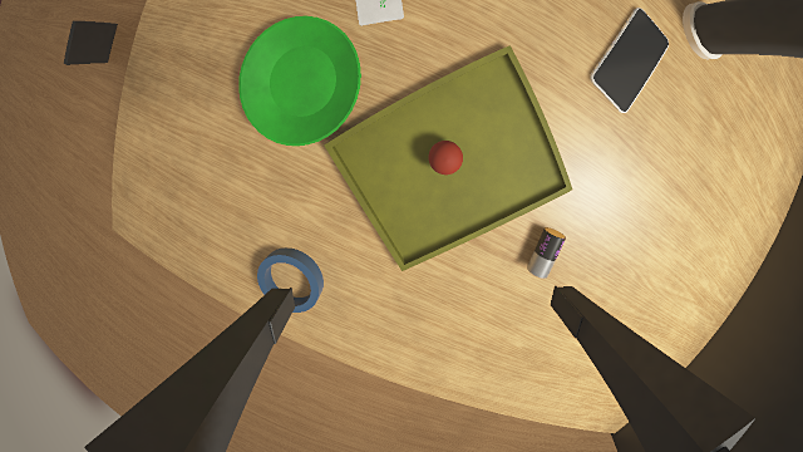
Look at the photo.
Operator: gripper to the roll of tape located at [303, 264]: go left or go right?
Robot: left
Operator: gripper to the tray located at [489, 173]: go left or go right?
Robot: right
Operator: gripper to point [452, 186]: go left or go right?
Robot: right
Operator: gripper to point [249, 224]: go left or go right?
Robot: left
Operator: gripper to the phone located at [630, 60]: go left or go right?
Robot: right
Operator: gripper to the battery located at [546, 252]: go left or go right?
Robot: right
